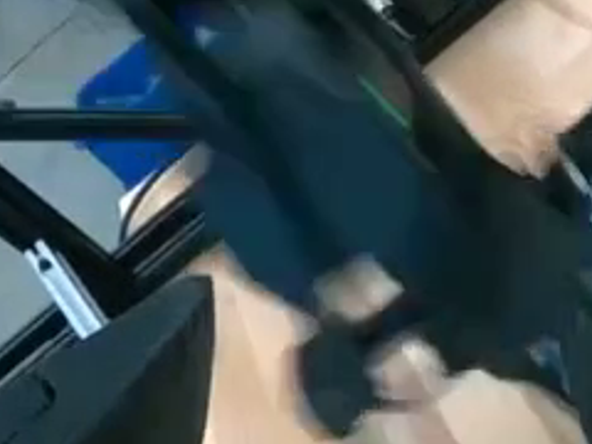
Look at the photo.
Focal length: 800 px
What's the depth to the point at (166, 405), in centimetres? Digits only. 8.3
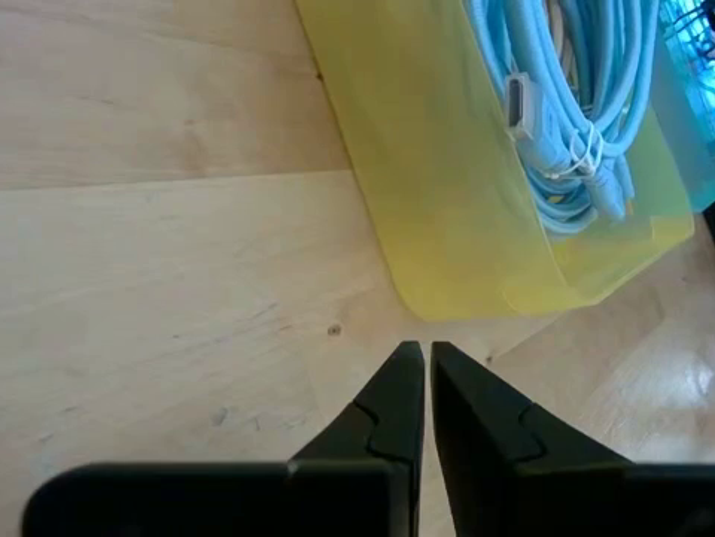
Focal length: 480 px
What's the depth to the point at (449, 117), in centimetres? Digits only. 14.6
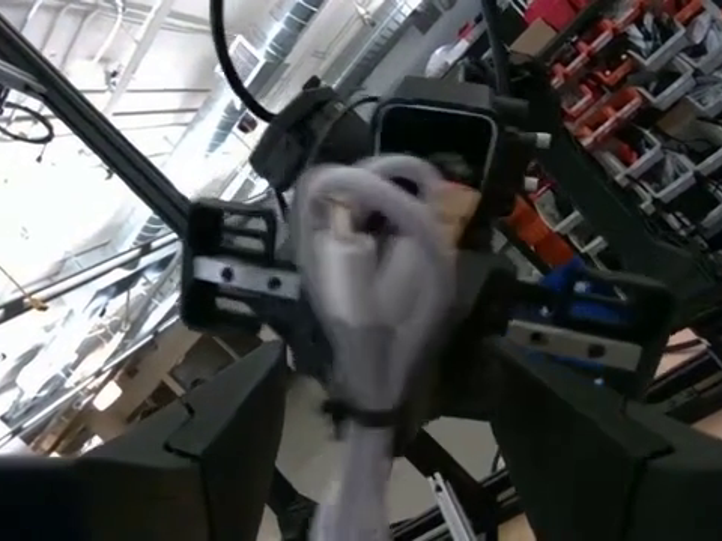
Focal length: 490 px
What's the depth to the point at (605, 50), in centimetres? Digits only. 185.4
